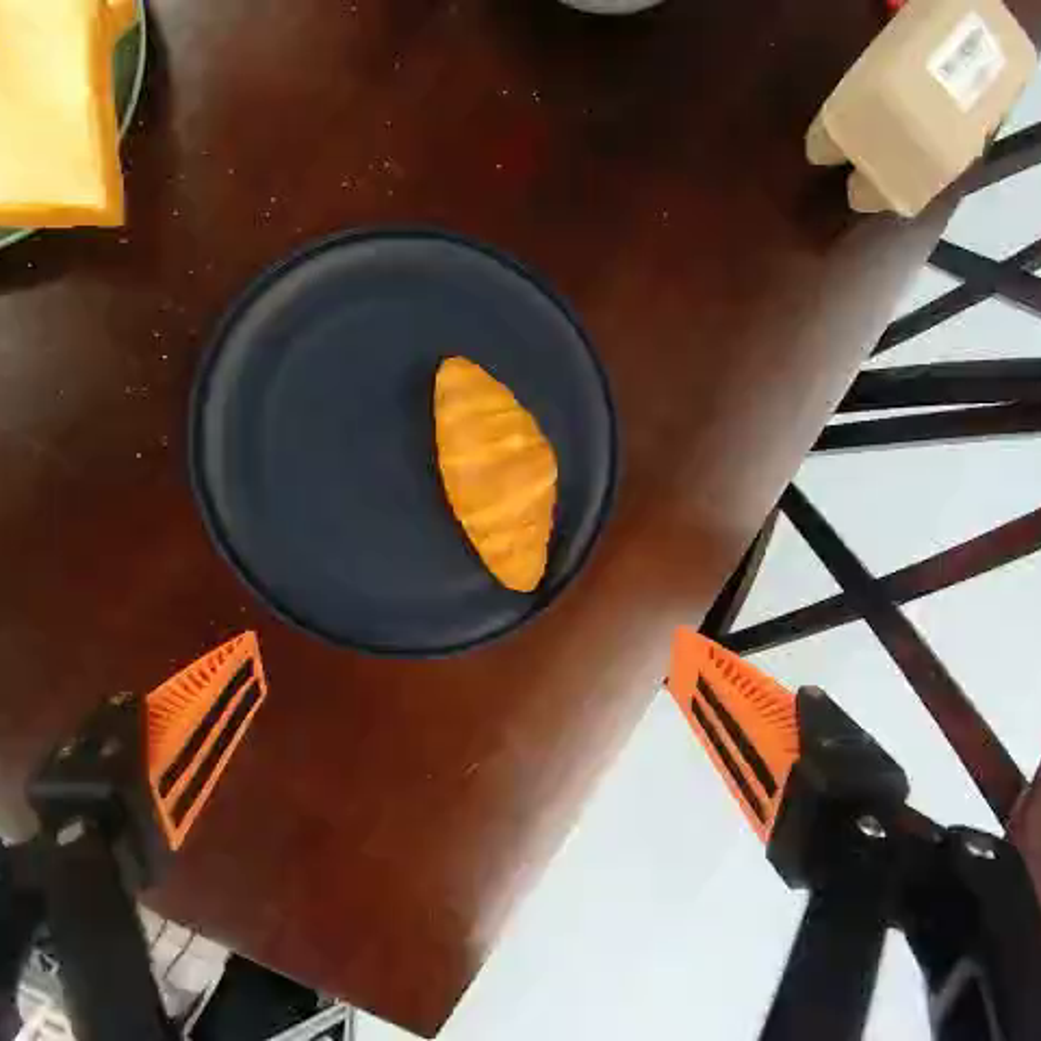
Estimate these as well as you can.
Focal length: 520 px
the dark round plate est. width - 26 centimetres
true width of the orange-brown croissant - 7 centimetres
the dark round plate camera range - 32 centimetres
max dimension of the orange-brown croissant - 12 centimetres
the orange-brown croissant distance from viewpoint - 29 centimetres
Euclidean distance the dark round plate to the small carton - 48 centimetres
